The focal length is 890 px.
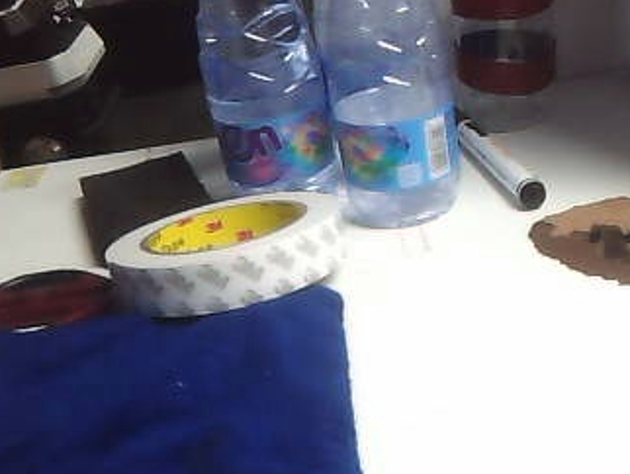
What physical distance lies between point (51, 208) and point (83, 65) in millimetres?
1892

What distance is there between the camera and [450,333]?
397mm

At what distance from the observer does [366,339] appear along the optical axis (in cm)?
40.8

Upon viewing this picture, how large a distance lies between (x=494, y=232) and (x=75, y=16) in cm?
241.2

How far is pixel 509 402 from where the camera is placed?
1.136 ft

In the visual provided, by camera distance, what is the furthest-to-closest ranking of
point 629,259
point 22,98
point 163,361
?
1. point 22,98
2. point 629,259
3. point 163,361

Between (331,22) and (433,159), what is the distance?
88 millimetres

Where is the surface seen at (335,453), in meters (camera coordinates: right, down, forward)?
(0.007, 0.077, 0.311)

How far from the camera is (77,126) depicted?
241.6 cm

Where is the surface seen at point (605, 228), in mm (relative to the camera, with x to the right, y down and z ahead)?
(151, -5, 453)

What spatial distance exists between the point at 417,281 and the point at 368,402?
0.097m

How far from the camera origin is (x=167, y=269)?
0.402 meters

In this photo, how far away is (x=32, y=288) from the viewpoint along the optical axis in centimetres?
46.5

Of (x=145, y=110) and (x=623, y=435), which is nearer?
(x=623, y=435)

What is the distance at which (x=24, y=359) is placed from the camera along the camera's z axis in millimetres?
396

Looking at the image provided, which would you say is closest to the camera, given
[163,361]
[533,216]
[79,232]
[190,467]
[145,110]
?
[190,467]

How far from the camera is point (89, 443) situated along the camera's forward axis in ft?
1.088

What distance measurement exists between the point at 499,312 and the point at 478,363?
4.0cm

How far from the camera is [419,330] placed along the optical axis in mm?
405

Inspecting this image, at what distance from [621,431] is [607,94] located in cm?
34.6

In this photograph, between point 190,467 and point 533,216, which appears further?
point 533,216

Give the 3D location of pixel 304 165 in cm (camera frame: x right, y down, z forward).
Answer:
(-0.6, -4.1, 51.7)

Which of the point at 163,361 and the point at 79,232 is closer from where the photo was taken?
the point at 163,361
